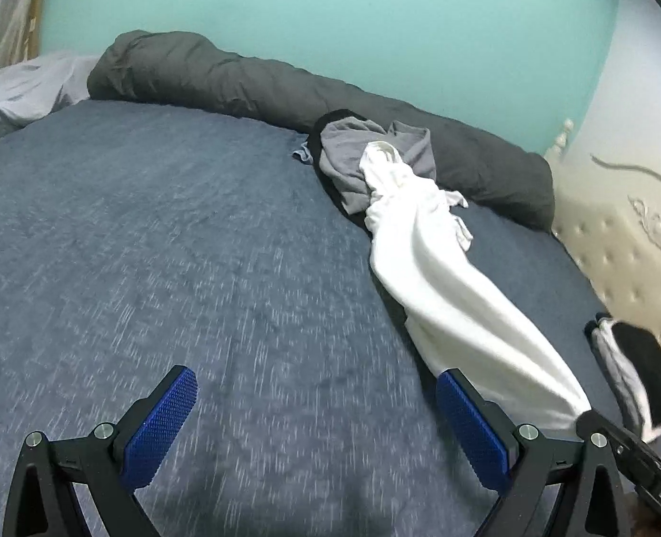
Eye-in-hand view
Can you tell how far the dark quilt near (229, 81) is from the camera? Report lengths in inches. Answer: ~27.8 inches
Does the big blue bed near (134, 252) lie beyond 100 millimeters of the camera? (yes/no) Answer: yes
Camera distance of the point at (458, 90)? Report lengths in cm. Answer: ~100.1 centimeters
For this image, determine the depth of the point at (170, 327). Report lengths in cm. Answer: ~24.5 centimeters
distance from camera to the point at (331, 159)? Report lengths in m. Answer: ~0.611 meters
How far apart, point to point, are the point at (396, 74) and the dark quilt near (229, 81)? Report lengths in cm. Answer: ~66.6 centimeters
